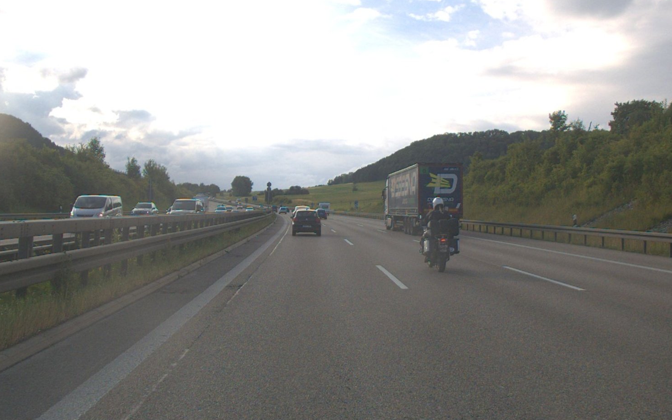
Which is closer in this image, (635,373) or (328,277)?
(635,373)

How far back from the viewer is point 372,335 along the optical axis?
29.6 ft

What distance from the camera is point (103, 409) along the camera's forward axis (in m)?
5.58

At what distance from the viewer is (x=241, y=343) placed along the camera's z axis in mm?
8386

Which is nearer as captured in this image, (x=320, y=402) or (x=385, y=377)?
(x=320, y=402)

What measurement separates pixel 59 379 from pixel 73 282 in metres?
5.50

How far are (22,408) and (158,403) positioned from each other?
40.2 inches

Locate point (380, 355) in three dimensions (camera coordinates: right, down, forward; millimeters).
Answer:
(472, 1467, 7793)

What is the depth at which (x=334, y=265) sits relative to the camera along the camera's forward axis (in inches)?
776

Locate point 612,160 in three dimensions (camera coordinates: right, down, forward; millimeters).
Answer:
(18952, -3244, 50543)

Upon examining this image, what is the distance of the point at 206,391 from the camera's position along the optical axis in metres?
6.22

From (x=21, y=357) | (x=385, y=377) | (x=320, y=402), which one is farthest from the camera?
(x=21, y=357)

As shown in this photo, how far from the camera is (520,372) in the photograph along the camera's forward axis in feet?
22.9

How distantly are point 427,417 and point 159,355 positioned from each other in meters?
3.33

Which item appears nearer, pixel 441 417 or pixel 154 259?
pixel 441 417

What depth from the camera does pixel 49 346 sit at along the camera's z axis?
312 inches

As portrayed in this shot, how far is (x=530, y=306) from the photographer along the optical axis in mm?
11818

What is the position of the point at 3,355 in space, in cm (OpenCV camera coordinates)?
(-317, 132, 698)

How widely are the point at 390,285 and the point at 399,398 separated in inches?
349

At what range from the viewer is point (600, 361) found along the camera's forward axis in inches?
296

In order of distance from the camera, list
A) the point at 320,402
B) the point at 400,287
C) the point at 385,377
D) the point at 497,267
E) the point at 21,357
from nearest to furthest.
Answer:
the point at 320,402, the point at 385,377, the point at 21,357, the point at 400,287, the point at 497,267

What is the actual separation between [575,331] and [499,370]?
2844 mm

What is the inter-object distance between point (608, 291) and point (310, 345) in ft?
25.5
